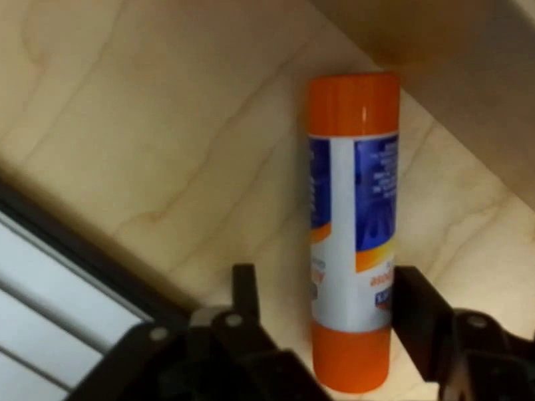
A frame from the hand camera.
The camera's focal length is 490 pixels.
Determine the physical width of the glue stick seen at (x=353, y=226). Give it in cm. 2.6 cm
